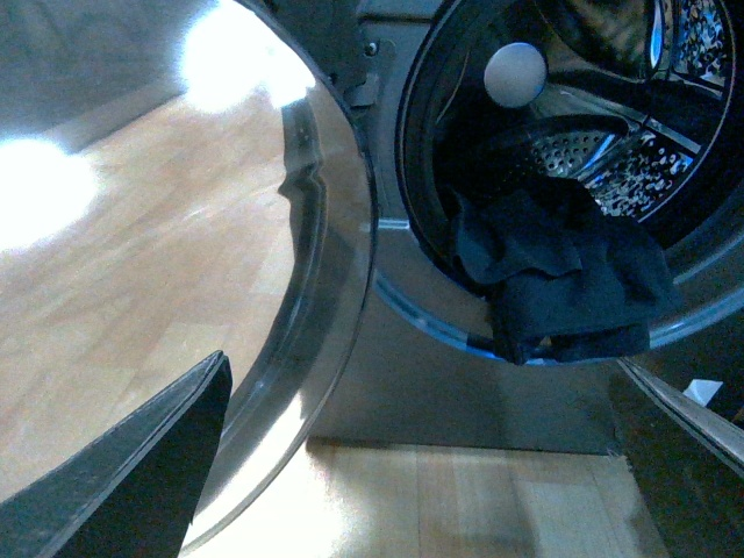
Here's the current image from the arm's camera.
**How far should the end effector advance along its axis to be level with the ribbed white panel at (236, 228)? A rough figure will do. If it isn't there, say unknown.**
unknown

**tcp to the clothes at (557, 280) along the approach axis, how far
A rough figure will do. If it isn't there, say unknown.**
349 millimeters

